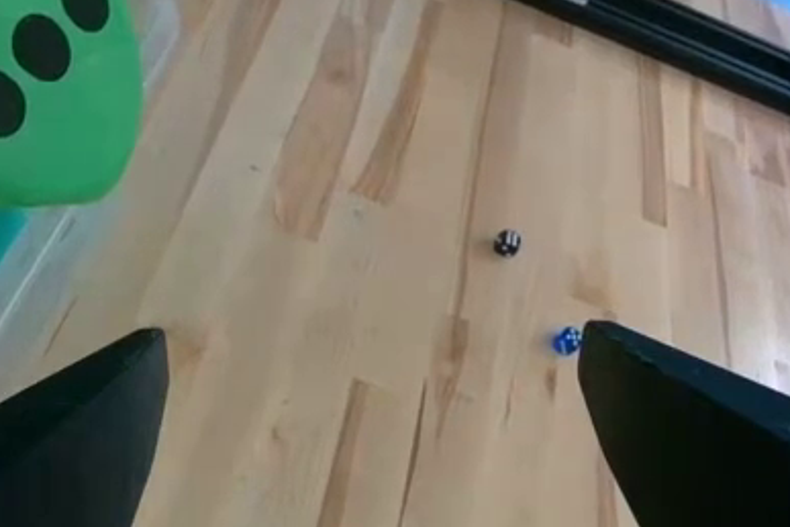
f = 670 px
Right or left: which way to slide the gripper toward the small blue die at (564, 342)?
From what I can see, right.
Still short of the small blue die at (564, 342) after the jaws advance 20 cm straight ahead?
yes
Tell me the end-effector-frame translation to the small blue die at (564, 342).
It's 14.6 cm right, 15.6 cm down and 29.4 cm forward in the gripper's frame.
